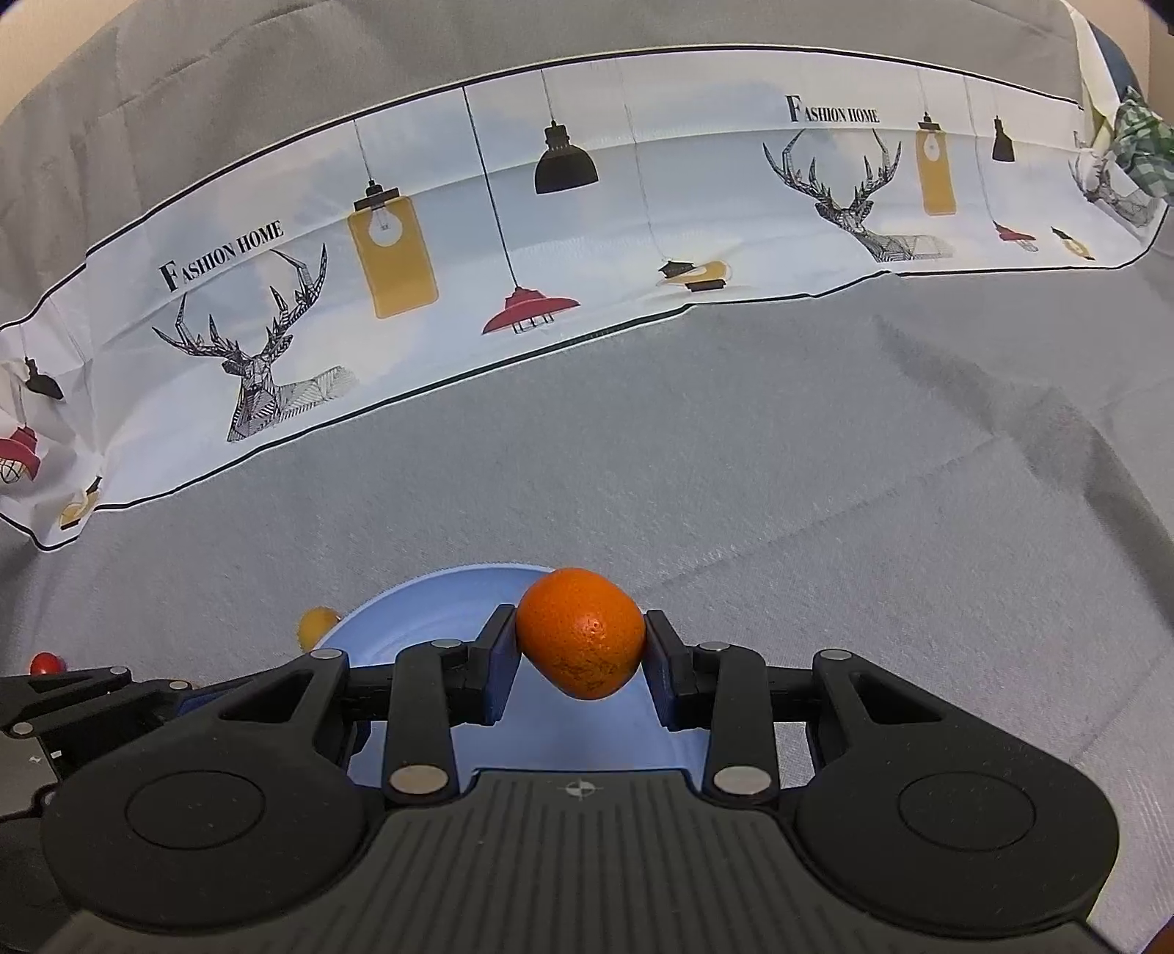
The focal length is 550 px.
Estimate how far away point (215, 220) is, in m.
0.361
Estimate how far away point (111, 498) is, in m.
0.342
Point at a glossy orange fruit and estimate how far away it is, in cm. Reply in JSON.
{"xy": [580, 630], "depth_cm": 12.0}
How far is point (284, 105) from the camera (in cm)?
32.7
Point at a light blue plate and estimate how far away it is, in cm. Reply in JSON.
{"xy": [548, 730], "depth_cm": 21.5}
